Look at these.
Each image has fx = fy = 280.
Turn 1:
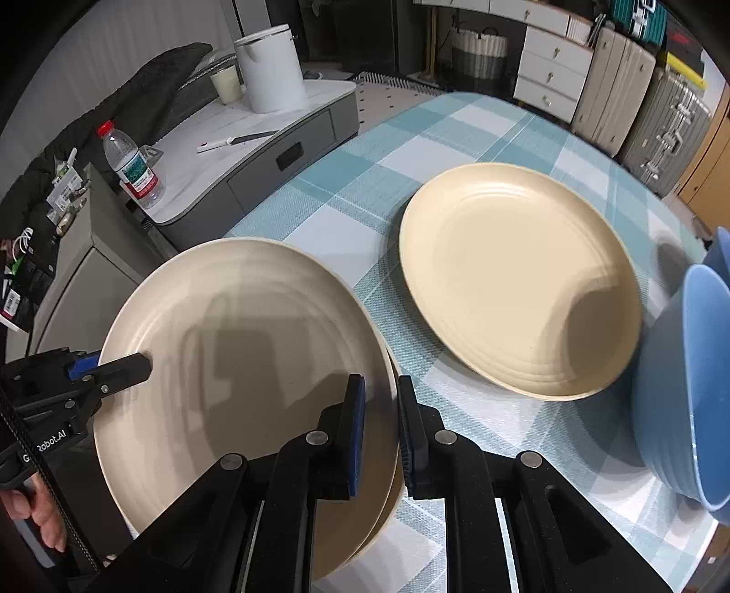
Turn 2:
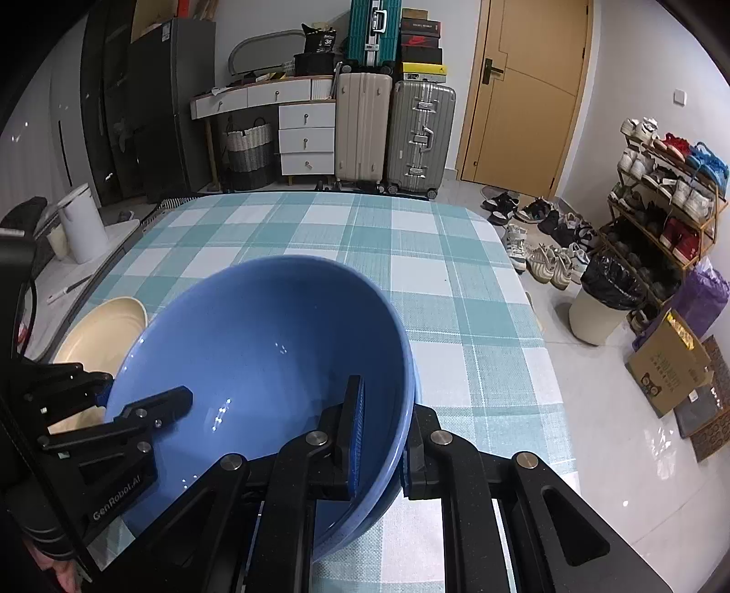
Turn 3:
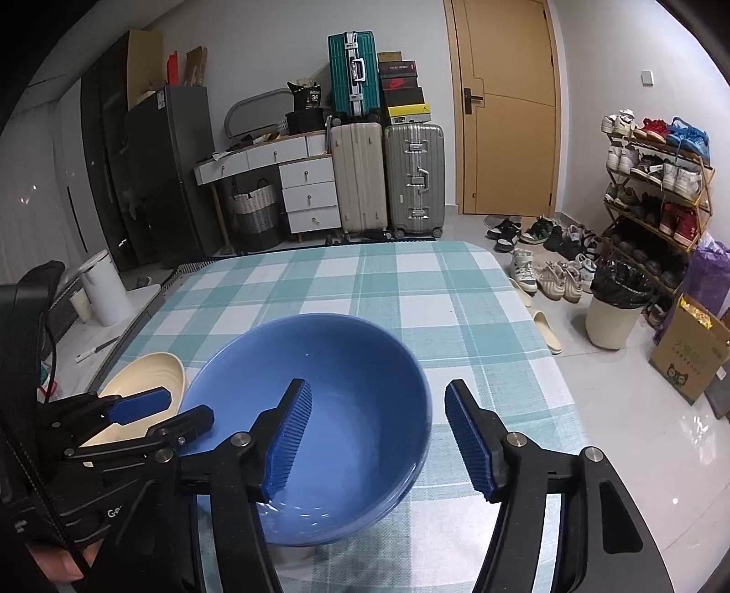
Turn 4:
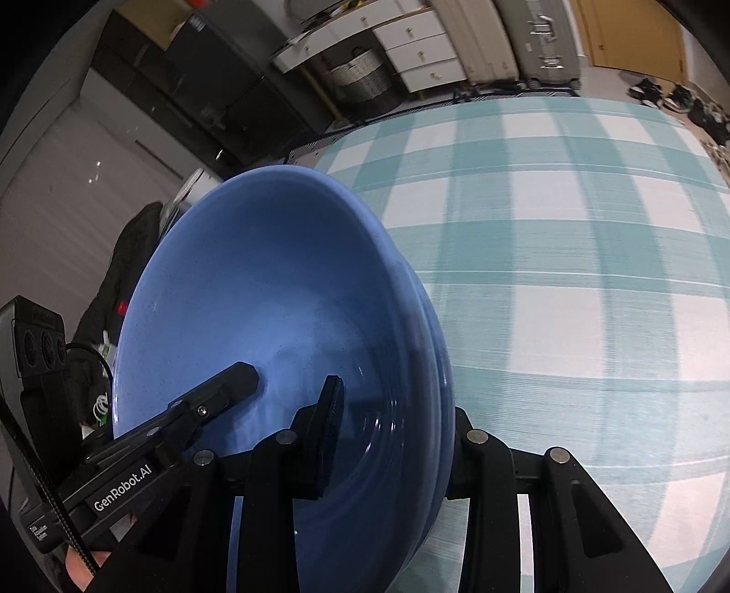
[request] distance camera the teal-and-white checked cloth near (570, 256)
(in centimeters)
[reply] 19.6cm.
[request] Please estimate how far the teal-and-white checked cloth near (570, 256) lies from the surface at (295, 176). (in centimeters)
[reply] 22.2cm.
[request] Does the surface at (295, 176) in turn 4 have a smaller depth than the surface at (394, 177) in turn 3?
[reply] Yes.
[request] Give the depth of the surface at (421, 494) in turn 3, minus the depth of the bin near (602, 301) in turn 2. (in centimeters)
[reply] -55.2cm.
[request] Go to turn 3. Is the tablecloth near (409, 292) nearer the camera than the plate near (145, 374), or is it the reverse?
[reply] The plate.
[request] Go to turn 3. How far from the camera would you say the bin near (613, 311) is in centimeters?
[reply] 74.2cm.
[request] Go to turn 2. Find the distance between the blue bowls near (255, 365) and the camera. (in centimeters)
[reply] 18.3cm.
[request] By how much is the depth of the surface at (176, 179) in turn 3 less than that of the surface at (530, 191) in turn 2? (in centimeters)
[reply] 55.5cm.
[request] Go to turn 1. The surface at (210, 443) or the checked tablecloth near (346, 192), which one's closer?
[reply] The surface at (210, 443).
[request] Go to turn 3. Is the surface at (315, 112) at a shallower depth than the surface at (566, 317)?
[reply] No.
